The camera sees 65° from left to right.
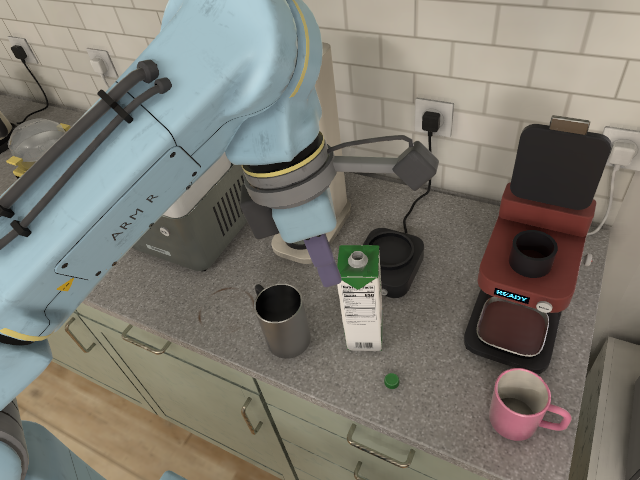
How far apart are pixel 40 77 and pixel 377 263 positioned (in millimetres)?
1494

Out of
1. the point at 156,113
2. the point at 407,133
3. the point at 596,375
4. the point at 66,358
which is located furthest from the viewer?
the point at 66,358

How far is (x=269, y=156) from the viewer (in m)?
0.33

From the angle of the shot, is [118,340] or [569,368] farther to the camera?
[118,340]

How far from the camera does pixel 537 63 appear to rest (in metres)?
0.92

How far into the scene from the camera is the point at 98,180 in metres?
0.28

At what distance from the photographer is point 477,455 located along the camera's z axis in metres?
0.80

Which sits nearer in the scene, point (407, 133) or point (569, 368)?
point (569, 368)

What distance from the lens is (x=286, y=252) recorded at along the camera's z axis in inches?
44.20

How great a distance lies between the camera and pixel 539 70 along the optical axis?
92.8 centimetres

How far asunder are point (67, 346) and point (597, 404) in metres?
1.60

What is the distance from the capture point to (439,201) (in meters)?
1.20

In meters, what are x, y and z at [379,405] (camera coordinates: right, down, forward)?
(0.103, 0.287, 0.871)

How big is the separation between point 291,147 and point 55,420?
203.8cm

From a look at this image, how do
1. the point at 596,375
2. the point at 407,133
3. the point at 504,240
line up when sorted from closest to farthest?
1. the point at 504,240
2. the point at 407,133
3. the point at 596,375

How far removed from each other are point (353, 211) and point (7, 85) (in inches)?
57.46

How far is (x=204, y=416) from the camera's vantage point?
1.50 m

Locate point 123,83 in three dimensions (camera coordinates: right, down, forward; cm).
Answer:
(-10.9, -8.7, 27.8)

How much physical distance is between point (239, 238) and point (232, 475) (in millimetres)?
962

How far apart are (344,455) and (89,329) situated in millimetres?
785

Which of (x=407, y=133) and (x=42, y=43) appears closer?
(x=407, y=133)

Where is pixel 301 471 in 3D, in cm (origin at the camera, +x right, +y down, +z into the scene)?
(-5.2, 65.6, 142.3)

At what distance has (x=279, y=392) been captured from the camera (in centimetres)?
105.3
